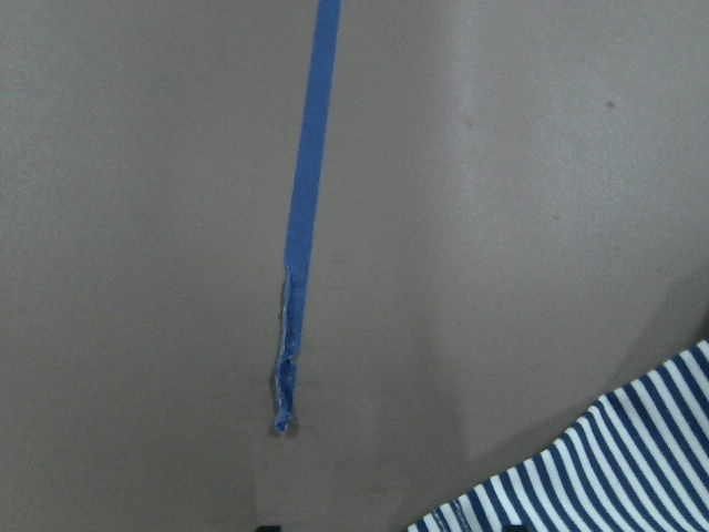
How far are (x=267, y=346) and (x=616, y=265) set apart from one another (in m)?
0.133

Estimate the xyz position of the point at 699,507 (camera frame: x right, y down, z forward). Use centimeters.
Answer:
(11.5, 8.0, 17.1)

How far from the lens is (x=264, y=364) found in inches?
7.16

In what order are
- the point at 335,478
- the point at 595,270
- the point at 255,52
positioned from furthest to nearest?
the point at 255,52
the point at 595,270
the point at 335,478

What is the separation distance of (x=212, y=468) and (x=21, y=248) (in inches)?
4.26

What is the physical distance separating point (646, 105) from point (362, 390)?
0.165 m

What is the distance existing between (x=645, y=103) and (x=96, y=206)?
0.224m

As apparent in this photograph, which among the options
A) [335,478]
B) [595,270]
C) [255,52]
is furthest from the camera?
[255,52]

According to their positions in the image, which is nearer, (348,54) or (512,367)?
(512,367)

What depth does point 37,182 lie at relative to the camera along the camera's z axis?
199 millimetres

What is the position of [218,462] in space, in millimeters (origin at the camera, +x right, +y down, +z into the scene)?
(-46, 65, 173)

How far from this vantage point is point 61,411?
17.6 centimetres

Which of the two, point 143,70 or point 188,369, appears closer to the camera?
point 188,369

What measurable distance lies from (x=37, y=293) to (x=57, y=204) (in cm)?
3.5

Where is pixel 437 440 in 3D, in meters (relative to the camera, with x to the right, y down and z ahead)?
(0.028, 0.059, 0.176)

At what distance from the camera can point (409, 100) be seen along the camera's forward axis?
0.212 meters

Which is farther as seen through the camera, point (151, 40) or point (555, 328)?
point (151, 40)

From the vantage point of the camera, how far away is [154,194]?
198mm

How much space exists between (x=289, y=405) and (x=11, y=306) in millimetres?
107

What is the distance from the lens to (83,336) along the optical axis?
0.600ft

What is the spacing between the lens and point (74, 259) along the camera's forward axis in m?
0.191

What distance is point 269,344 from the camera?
0.603 ft

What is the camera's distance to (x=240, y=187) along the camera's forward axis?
0.656 feet
